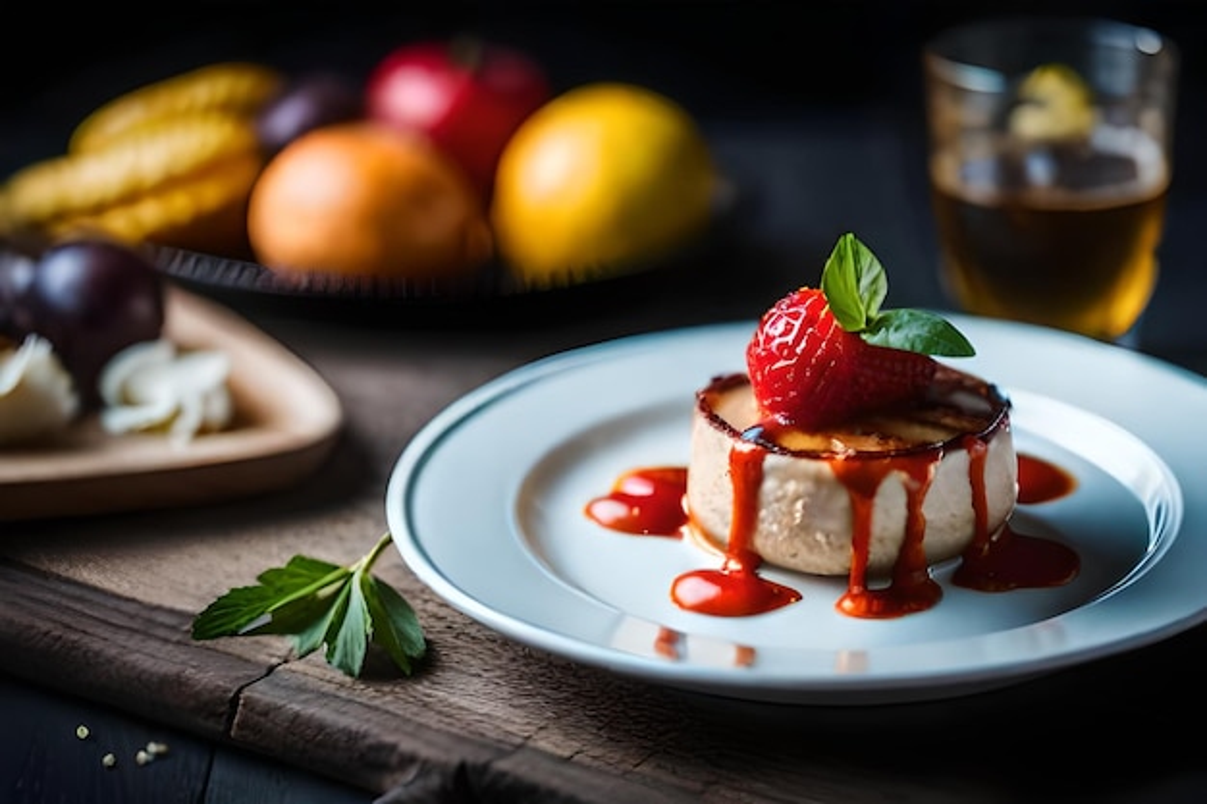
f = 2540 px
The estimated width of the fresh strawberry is 3.5cm.
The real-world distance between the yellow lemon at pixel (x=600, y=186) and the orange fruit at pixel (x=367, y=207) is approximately 7.4cm.
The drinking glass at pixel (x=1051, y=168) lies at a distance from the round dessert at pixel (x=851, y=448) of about 19.2cm.
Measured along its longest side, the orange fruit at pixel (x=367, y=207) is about 7.3cm.
